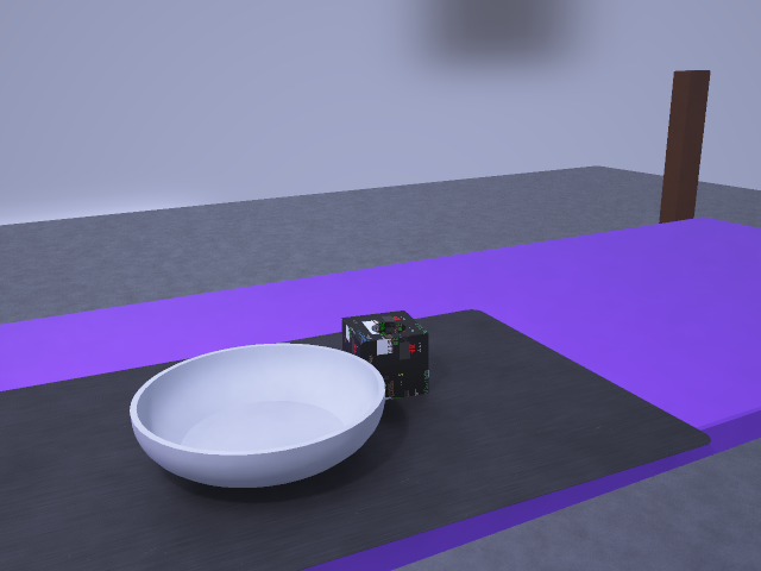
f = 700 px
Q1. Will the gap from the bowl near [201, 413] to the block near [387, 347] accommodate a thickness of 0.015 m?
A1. no

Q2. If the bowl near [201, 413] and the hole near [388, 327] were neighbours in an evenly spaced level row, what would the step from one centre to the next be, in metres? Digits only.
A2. 0.135

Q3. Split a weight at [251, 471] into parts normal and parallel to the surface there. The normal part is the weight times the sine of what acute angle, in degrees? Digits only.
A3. 14

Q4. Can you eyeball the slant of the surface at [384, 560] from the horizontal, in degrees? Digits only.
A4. 90

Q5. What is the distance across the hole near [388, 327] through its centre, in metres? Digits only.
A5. 0.029

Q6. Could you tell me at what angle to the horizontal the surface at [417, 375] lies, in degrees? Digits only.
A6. 90

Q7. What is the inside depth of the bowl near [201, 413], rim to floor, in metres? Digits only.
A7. 0.038

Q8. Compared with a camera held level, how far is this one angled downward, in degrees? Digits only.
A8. 17

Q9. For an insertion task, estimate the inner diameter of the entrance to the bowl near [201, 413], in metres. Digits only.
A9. 0.169

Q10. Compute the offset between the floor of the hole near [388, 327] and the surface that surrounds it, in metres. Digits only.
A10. 0.009

